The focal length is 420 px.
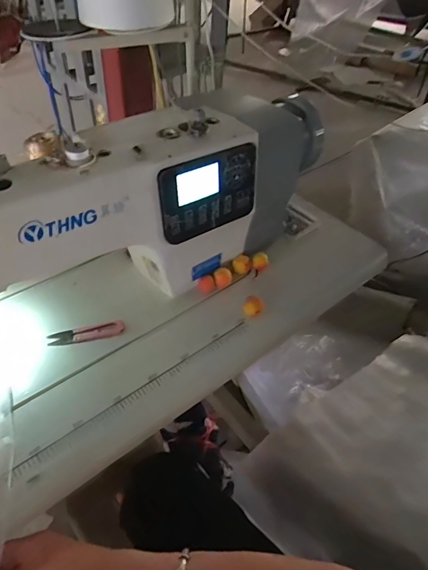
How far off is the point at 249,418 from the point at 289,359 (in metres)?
0.22

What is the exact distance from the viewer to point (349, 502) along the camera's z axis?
703 millimetres

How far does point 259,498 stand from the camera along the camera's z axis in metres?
0.76

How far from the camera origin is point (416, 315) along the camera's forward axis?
1.09 meters

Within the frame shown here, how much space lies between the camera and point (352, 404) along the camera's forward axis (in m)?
0.84

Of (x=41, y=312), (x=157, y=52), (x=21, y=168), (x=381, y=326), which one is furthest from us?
(x=381, y=326)

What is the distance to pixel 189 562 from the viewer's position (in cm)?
41.2

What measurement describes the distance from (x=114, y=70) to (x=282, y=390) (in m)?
0.95

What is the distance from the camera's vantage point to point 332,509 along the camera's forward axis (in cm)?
71.6

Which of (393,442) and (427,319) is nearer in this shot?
(393,442)

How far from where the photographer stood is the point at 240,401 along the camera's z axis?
1.21 metres

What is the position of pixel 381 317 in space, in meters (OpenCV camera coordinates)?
(0.464, 0.090, 1.158)

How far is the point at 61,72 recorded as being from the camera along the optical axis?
5.860 feet

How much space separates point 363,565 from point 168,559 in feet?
1.41

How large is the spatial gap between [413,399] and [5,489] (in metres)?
0.72

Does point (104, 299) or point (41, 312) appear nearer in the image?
point (41, 312)

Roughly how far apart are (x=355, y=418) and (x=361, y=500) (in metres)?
0.16

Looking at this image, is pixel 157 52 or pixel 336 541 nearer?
pixel 336 541

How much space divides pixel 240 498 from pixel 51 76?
1.88 meters

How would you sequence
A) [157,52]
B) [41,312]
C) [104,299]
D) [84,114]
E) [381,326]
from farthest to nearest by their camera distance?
[84,114] → [381,326] → [157,52] → [104,299] → [41,312]

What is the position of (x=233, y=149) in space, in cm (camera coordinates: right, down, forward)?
(2.4, -16.6, 51.1)

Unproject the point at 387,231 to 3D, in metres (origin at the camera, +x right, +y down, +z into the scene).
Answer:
(0.622, -0.191, 1.505)

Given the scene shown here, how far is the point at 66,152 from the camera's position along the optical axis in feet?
1.46
